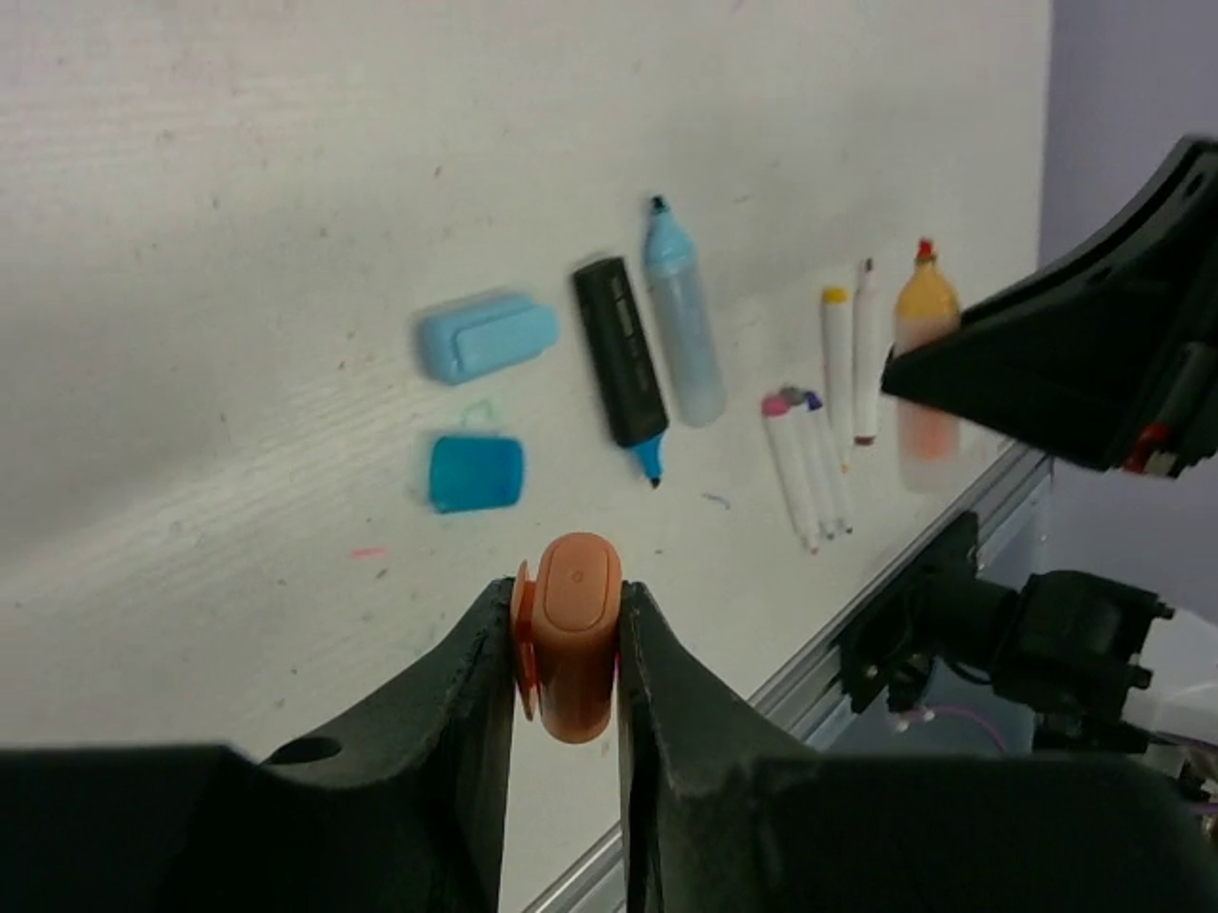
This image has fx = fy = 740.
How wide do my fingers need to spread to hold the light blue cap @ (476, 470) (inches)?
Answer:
1.3 inches.
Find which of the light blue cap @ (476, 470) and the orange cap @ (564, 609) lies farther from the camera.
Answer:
The light blue cap.
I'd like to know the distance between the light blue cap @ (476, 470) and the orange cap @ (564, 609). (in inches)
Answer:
5.8 inches.
